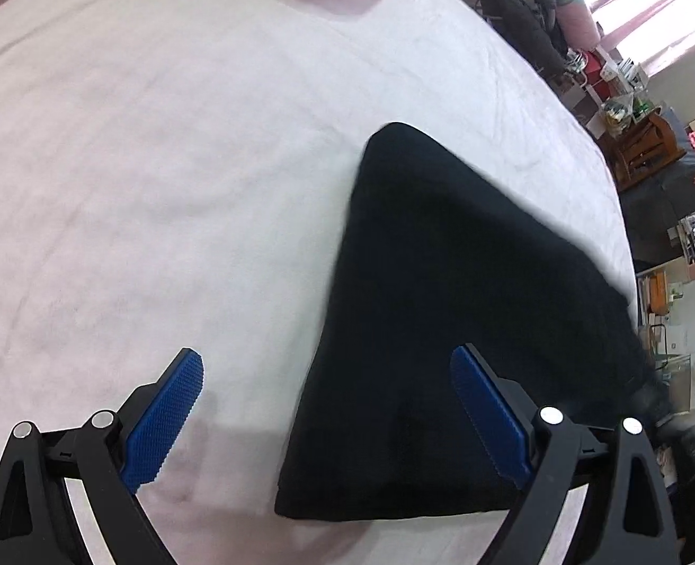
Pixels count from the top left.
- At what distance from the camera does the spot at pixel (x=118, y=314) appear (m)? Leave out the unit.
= 0.158
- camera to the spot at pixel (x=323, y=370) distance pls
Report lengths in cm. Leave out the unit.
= 20.5
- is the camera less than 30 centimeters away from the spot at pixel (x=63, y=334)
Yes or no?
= yes
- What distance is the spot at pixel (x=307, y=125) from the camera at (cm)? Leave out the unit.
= 26.5
